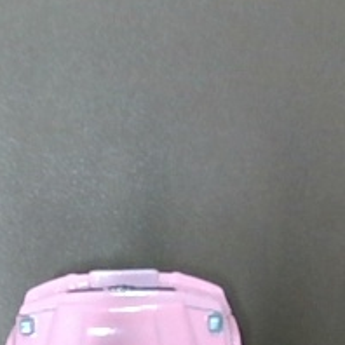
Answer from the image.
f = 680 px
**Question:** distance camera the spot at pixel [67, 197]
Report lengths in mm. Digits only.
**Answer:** 169

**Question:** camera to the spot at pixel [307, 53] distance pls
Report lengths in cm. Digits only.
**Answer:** 17.5

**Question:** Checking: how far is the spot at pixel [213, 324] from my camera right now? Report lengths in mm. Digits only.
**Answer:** 140

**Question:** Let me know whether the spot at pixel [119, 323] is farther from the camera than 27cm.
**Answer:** No.

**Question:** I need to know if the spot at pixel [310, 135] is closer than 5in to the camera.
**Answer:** No.

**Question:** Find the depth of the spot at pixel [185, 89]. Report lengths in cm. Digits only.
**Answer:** 17.4

